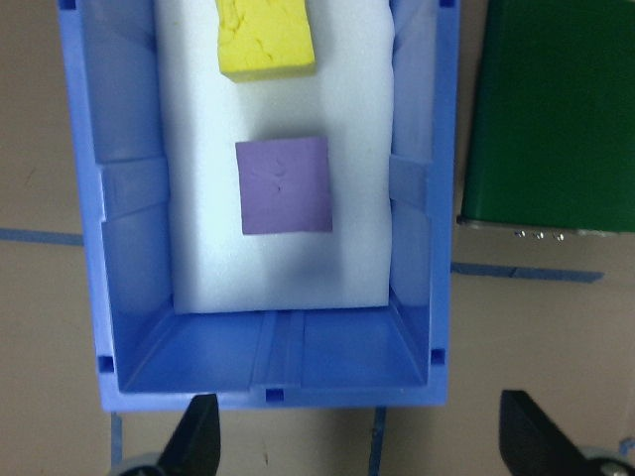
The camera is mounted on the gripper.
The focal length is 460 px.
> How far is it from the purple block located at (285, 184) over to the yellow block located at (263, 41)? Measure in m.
Best guess: 0.088 m.
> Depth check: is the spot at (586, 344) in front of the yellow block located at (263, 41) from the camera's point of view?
no
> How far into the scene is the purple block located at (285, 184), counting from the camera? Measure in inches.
It's about 11.7 in away.
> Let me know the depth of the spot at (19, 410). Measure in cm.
Roughly 42.3 cm.
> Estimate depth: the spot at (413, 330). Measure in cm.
Estimated at 30.4 cm.
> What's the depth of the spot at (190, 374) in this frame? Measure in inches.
It's 11.4 in away.
